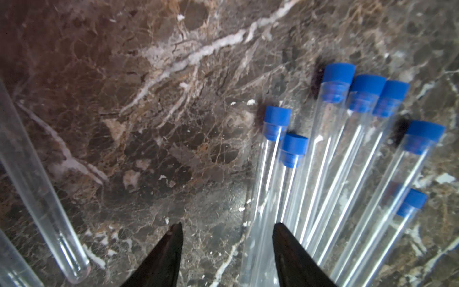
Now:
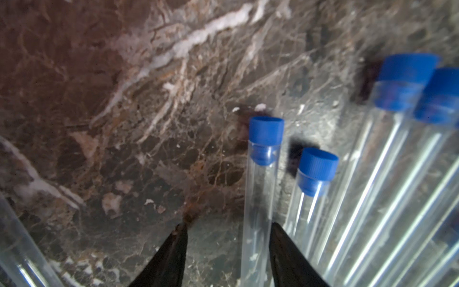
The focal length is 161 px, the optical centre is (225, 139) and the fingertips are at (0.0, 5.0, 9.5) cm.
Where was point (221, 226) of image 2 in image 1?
[220, 197]
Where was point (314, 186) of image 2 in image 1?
[293, 159]
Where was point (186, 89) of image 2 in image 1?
[197, 88]
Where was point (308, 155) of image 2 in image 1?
[288, 136]
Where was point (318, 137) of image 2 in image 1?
[293, 125]
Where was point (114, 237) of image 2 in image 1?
[131, 210]
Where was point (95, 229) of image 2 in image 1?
[114, 203]
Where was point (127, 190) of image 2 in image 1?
[145, 167]
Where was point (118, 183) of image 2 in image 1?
[138, 161]
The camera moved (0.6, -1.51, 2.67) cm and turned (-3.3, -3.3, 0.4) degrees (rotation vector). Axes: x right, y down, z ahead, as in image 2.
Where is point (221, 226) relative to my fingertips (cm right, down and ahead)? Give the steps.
In image 1: (220, 197)
Lens distortion: small
With the camera's turn undone = (220, 197) rotated by (3.3, 3.3, -0.4) degrees = (230, 187)
Disparity in y = 187 - 226 = -39 px
Pixels from centre = 187 - 139 = 48 px
Depth = (focal length * move down - pixels from centre * move ahead) / disparity = (161 * (-1.51) - 48 * 2.67) / (-39) = (-243.11 - 128.16) / (-39) = -371.27 / (-39) = 9.5 cm
Right of the camera ~ -0.2 cm
Down from the camera ~ 4.8 cm
Offset = (right, down, depth) - fingertips = (-0.2, 4.8, 9.5) - (0.0, 5.0, 9.5) = (-0.2, -0.2, 0.0) cm
Between the fingers? yes
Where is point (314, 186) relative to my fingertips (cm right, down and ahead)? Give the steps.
In image 1: (293, 159)
Lens distortion: small
With the camera's turn undone = (293, 159) rotated by (3.3, 3.3, -0.4) degrees = (304, 150)
Disparity in y = 150 - 186 = -36 px
Pixels from centre = 150 - 139 = 11 px
Depth = (focal length * move down - pixels from centre * move ahead) / disparity = (161 * (-1.51) - 11 * 2.67) / (-36) = (-243.11 - 29.37) / (-36) = -272.48 / (-36) = 7.6 cm
Right of the camera = (x - centre x) * depth / focal length = (314 - 225) * 7.6 / 161 = 4.2 cm
Down from the camera = (y - centre y) * depth / focal length = (186 - 139) * 7.6 / 161 = 2.2 cm
Offset = (right, down, depth) - fingertips = (4.2, 2.2, 7.6) - (0.0, 5.0, 9.5) = (4.2, -2.8, -1.9) cm
Between the fingers? no
